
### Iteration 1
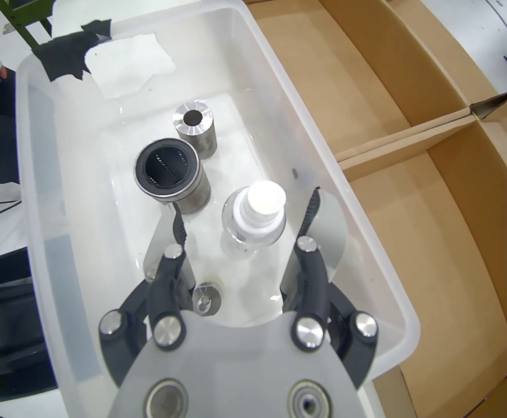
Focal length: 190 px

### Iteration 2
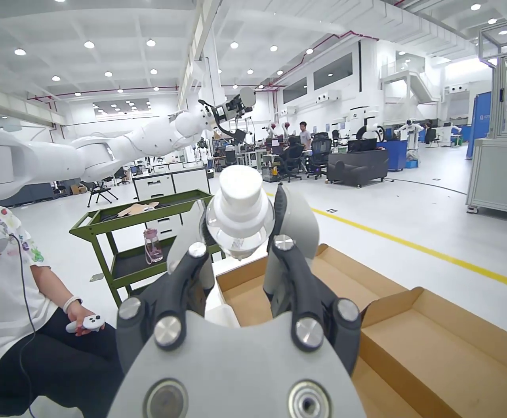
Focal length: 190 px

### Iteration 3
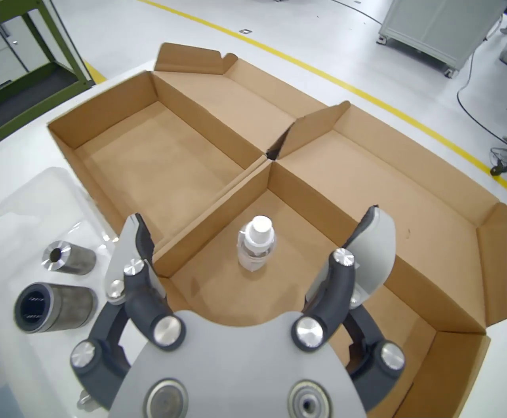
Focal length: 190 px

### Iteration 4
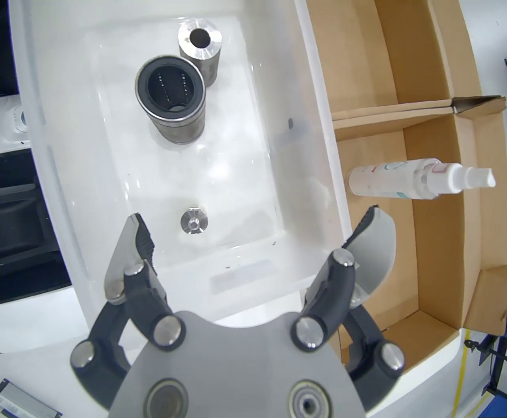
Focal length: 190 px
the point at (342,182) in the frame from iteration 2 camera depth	357.8 cm.
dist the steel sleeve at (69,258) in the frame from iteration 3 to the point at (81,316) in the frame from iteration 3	7.3 cm.
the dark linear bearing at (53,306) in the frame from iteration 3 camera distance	17.9 cm.
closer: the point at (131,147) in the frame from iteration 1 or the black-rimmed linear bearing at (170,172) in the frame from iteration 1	The black-rimmed linear bearing at (170,172) in the frame from iteration 1.
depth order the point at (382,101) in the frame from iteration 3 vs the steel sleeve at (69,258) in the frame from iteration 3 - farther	The point at (382,101) in the frame from iteration 3.
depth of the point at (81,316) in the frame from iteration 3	21.7 cm.
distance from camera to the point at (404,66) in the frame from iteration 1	22.8 cm.
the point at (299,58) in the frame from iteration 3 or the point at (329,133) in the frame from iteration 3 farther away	The point at (299,58) in the frame from iteration 3.
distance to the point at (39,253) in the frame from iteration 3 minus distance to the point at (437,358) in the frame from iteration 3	7.2 cm.
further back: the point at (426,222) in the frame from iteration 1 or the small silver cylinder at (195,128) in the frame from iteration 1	The point at (426,222) in the frame from iteration 1.
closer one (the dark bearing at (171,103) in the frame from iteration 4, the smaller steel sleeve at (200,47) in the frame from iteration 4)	The smaller steel sleeve.
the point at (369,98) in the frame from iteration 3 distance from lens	145.0 cm.
